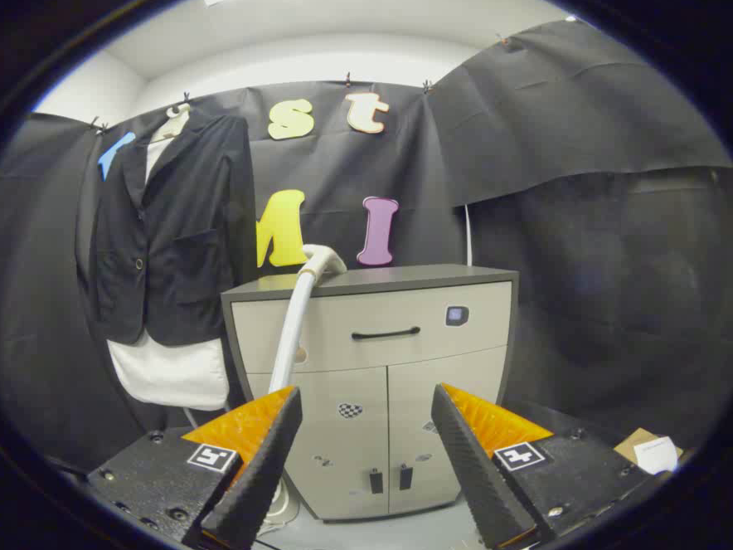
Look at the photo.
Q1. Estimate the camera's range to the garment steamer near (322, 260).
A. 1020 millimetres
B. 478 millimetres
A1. B

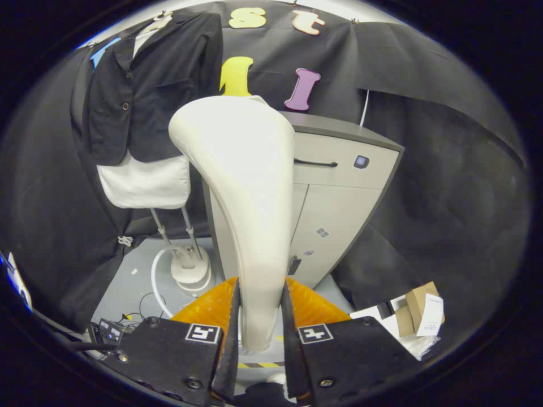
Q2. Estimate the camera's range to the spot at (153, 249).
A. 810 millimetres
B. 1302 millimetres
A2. B

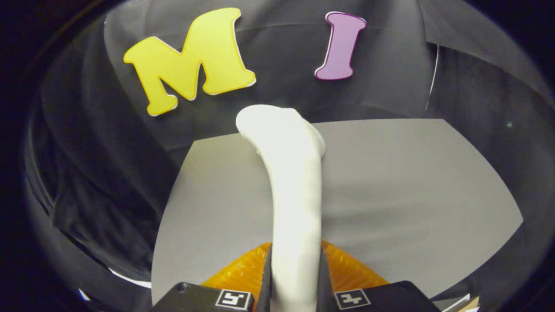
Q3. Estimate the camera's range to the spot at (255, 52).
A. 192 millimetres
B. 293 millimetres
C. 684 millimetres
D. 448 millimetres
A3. D

